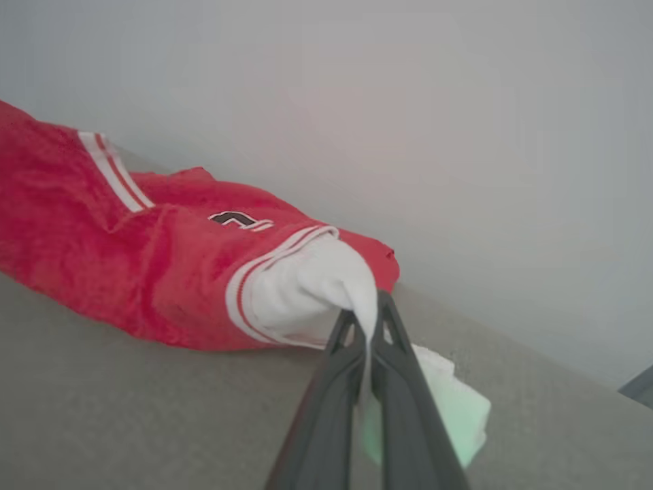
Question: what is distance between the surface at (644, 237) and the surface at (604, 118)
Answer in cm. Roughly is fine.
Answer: 14 cm.

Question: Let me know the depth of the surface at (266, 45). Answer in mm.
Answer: 415 mm.

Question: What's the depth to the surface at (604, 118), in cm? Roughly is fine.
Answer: 29 cm.

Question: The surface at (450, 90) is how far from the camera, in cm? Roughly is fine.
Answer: 34 cm.

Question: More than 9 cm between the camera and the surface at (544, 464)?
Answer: Yes.

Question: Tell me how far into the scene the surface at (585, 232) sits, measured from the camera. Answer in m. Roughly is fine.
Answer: 0.35 m.

